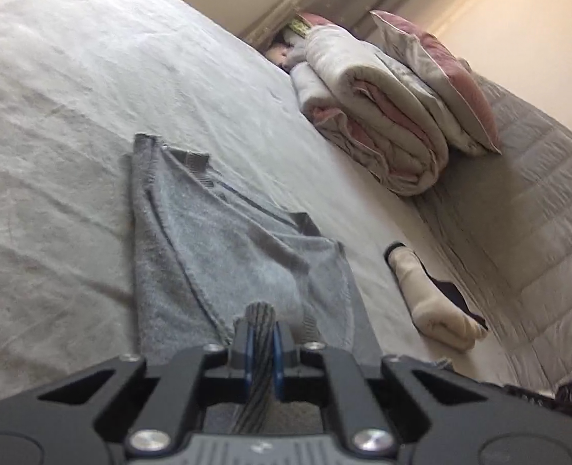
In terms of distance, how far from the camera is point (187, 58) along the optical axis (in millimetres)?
653

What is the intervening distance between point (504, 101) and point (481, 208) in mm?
532

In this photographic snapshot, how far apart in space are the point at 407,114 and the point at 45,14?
97.0 centimetres

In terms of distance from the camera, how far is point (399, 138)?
110.1cm

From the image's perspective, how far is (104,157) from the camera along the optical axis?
11.22 inches

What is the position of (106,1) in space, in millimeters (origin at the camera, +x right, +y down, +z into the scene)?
(-342, -458, 587)

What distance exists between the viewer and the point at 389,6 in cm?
217.3

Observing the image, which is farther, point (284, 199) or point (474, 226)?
point (474, 226)

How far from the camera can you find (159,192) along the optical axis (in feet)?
0.915

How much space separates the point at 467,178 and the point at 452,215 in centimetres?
16.1

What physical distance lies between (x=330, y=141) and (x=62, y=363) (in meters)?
0.959

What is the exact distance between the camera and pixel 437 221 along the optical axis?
1.183m

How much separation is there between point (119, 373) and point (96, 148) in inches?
10.19

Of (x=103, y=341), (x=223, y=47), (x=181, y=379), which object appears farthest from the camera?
(x=223, y=47)

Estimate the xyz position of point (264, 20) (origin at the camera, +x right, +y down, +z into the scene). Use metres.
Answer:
(-0.111, -1.299, 2.076)

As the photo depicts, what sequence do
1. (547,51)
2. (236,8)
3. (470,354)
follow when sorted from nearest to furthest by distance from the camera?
1. (470,354)
2. (547,51)
3. (236,8)

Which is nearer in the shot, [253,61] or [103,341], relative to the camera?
[103,341]

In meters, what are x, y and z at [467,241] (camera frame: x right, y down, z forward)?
(0.565, 0.027, 1.091)

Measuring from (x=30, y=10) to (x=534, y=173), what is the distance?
4.478 feet

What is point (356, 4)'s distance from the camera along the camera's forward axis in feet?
7.027

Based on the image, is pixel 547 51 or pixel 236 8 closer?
pixel 547 51

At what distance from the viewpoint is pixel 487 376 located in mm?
661

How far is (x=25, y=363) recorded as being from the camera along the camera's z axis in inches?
5.41
